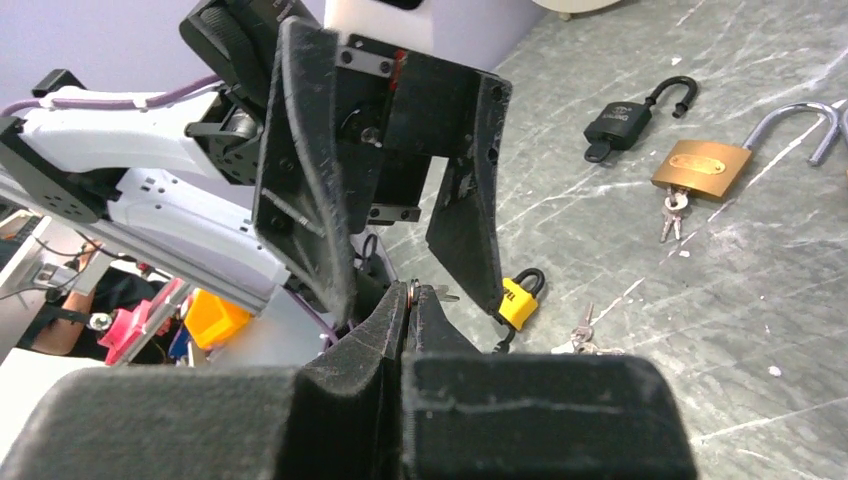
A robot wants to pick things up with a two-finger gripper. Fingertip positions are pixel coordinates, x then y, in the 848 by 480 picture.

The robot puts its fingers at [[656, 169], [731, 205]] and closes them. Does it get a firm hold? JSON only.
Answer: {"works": true}

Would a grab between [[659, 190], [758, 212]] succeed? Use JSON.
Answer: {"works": false, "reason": "finger_hits_object"}

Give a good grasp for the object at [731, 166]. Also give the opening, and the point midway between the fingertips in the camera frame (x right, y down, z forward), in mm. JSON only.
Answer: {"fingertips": [[645, 189], [749, 185]], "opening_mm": 85, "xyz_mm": [239, -46, 393]}

